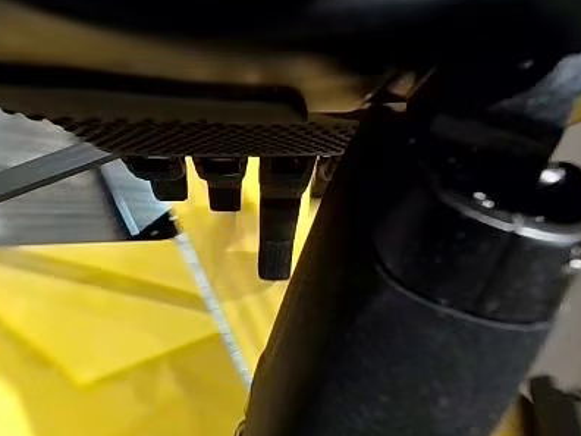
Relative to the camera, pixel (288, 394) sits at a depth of 8.6 centimetres.
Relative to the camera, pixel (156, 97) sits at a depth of 6.5 centimetres.
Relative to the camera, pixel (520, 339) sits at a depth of 6.9 centimetres.
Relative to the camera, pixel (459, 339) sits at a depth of 7.0 centimetres.
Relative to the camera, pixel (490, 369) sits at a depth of 7.1 centimetres.
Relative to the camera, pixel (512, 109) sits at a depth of 6.9 centimetres.
